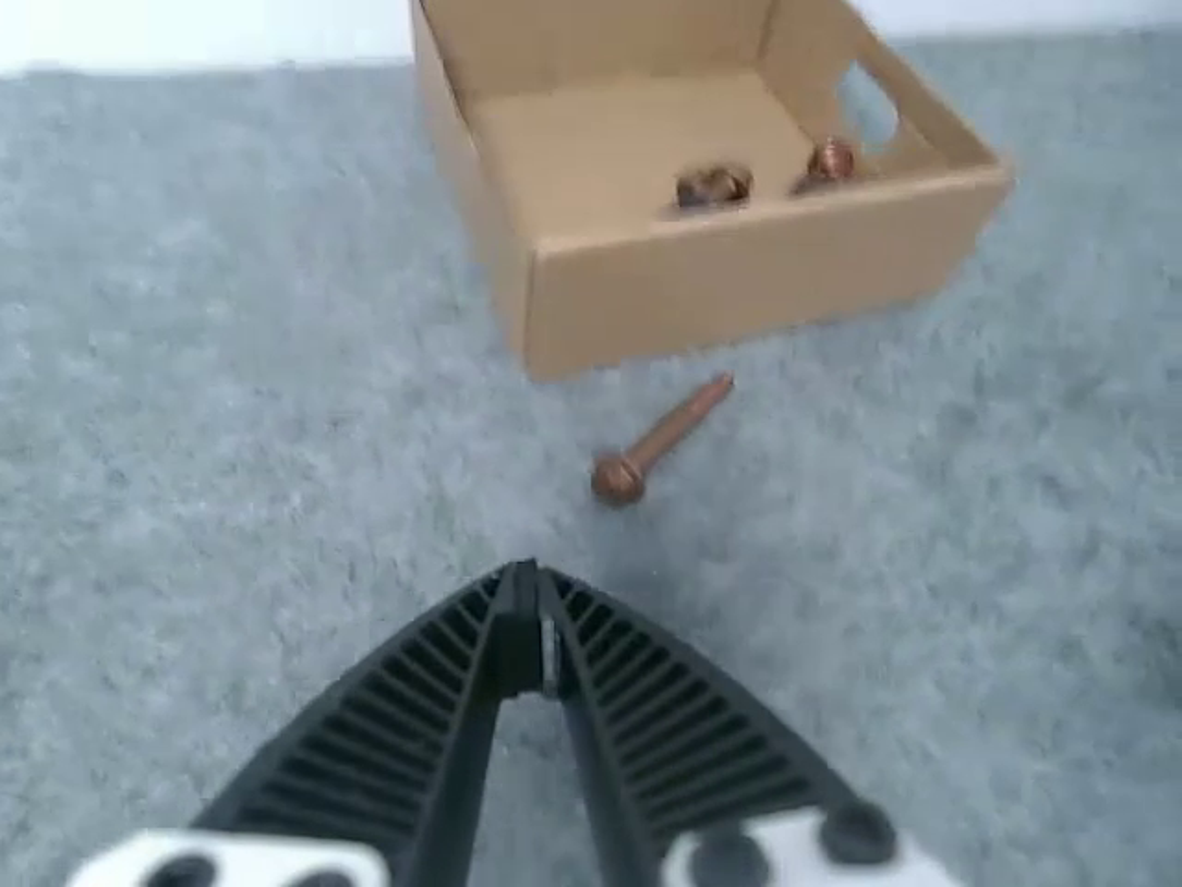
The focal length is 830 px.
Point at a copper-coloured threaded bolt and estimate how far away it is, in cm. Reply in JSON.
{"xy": [708, 185], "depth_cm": 36.0}
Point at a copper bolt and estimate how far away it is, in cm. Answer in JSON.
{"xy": [617, 479], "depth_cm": 27.6}
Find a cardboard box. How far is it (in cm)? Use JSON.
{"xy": [573, 109], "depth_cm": 41.2}
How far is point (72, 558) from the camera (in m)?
0.254
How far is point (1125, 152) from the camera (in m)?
0.441
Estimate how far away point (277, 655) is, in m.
0.244
